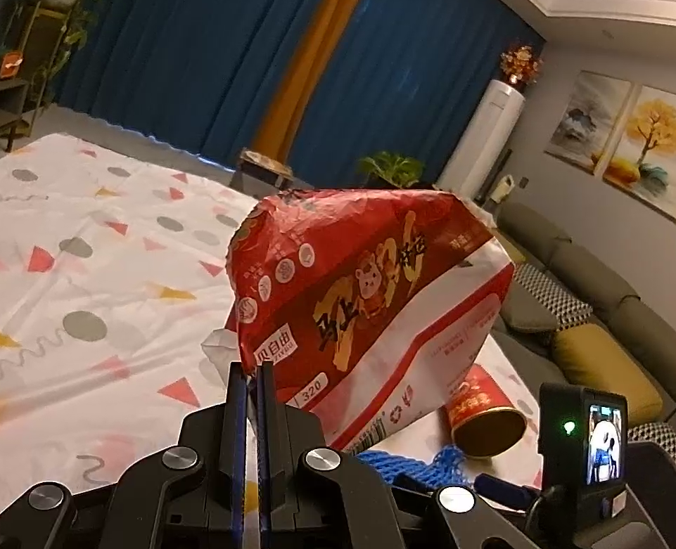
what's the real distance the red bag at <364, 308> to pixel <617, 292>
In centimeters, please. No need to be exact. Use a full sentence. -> The straight-line distance between the red bag at <364, 308> and pixel <617, 292> is 240 cm.
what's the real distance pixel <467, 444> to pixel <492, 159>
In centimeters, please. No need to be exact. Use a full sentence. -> The straight-line distance between pixel <467, 444> and pixel <492, 159> is 338 cm.
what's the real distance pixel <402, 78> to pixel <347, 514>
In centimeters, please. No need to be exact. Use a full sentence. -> The straight-line distance between pixel <402, 78> and pixel <347, 514> is 355 cm.
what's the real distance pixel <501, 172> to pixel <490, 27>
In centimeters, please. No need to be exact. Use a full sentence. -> The straight-line distance between pixel <501, 172> and pixel <490, 27> is 128 cm.
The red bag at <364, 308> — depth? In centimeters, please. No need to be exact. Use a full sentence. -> In camera coordinates, the red bag at <364, 308> has a depth of 16 cm.
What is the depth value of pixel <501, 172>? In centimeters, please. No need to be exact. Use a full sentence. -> Pixel <501, 172> sits 350 cm from the camera.
